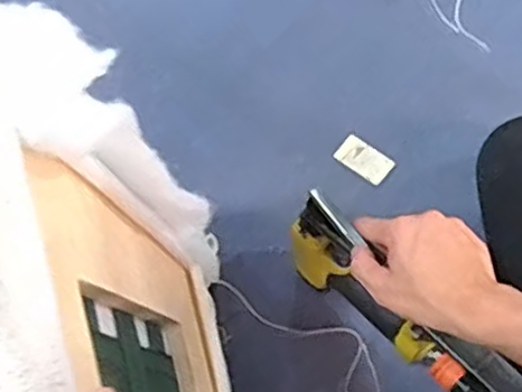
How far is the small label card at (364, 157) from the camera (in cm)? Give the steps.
Endpoints: (339, 145), (387, 177)
Real size ≈ 6.3 cm
Size in the image = sqrt((387 - 339)^2 + (177 - 145)^2) = 58 px
Focal length ≈ 730 px
Distance from the camera = focal length * real size / size in the image = 730 * 6.3 / 58 = 79.3 cm
